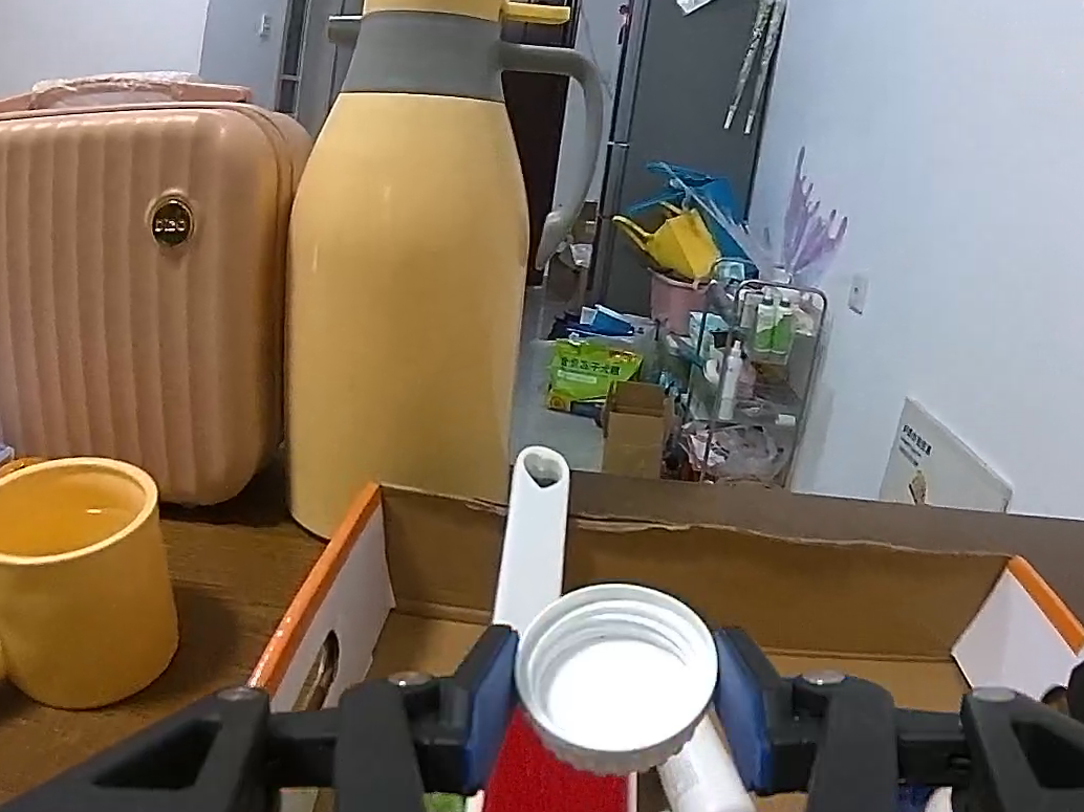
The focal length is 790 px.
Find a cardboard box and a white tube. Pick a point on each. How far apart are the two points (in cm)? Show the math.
Cardboard box: pixel (636, 410), depth: about 218.3 cm
White tube: pixel (713, 807), depth: about 25.7 cm
Gap in the image plane: about 25.0 cm
Depth gap = 218.3 - 25.7 = 192.6 cm
Distance = sqrt(gap in the image plane^2 + depth gap^2) = sqrt(25.0^2 + 192.6^2) = 194.2 cm
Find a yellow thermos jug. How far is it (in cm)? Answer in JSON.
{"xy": [410, 216], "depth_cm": 37.3}
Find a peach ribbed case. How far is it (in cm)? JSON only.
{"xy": [37, 320], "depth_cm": 35.5}
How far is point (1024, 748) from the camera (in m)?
0.09
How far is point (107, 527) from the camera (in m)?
0.32
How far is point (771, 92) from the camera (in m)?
2.71
